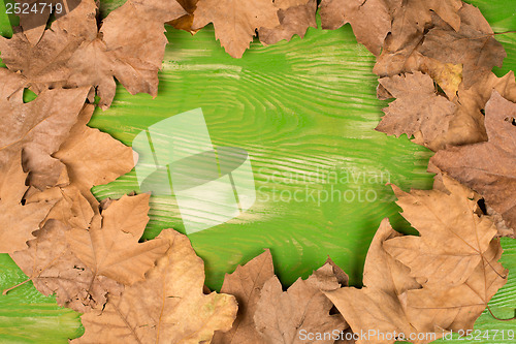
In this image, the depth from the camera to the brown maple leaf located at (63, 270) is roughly 538 millimetres.
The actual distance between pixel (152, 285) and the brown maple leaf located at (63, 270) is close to 93 millimetres.
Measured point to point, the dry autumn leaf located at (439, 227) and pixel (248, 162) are 200 millimetres apart.
